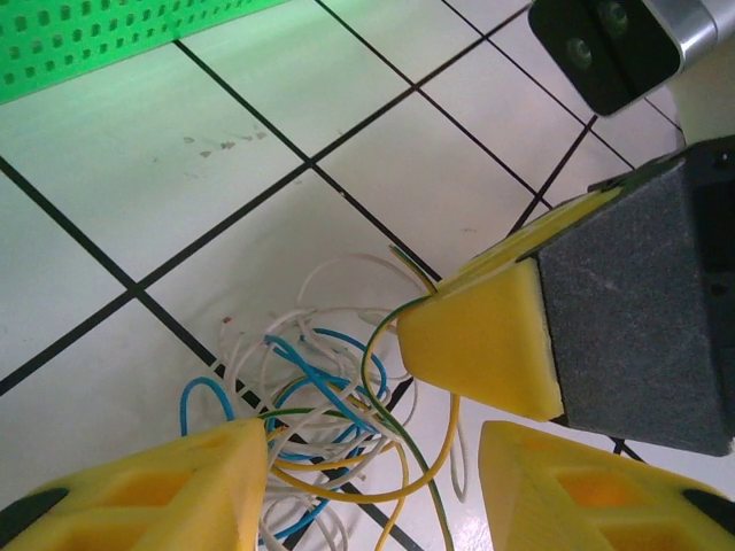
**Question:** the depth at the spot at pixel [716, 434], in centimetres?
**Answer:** 9.0 cm.

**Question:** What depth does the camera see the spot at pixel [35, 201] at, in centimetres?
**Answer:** Somewhere near 16.5 cm.

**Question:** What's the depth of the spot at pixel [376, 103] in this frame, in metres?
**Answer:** Around 0.256 m.

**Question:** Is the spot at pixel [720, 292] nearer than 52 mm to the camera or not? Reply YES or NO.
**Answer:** NO

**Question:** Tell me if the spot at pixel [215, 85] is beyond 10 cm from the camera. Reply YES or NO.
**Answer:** YES

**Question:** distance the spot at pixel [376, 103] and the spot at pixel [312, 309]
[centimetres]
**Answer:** About 13.4 cm, straight-line.

